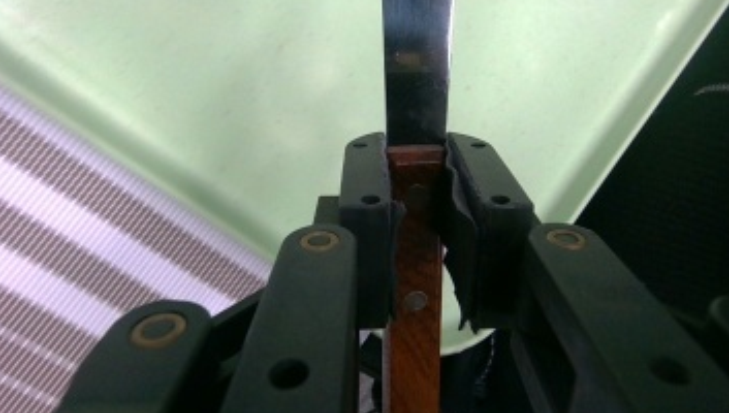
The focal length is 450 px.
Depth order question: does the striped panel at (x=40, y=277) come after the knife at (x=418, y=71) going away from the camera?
yes
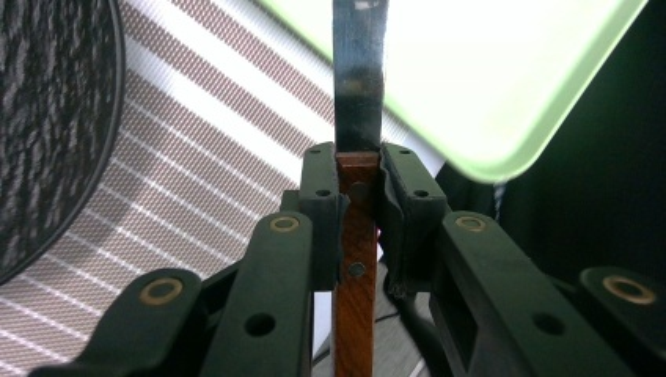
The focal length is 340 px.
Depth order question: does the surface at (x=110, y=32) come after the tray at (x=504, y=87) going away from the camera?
no
